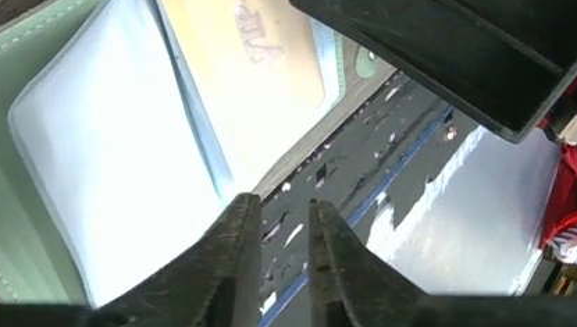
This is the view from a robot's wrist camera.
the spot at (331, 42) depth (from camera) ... 24.3 cm
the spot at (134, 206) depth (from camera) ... 18.7 cm
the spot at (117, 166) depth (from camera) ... 17.6 cm
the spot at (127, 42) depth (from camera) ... 16.4 cm
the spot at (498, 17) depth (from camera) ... 16.9 cm
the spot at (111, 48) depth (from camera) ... 16.0 cm
